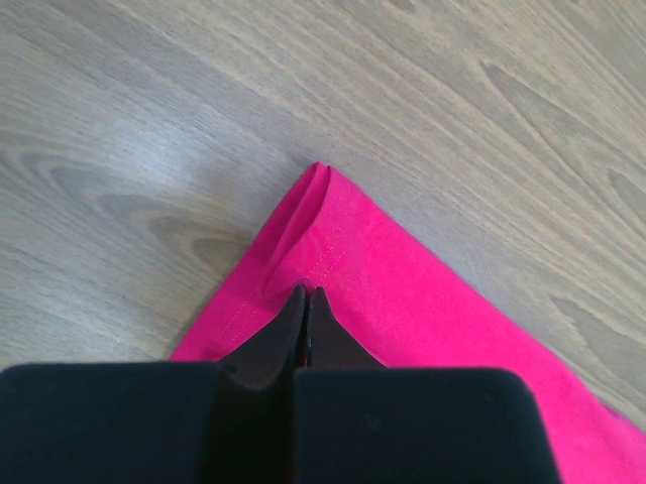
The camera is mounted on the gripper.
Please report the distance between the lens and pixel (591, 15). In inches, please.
~9.7 inches
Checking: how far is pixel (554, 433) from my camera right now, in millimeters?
~270 millimeters
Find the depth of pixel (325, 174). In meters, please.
~0.202 meters
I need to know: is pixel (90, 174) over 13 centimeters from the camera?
Yes
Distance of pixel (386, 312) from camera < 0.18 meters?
No
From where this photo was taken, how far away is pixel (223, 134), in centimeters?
~19.0 centimeters
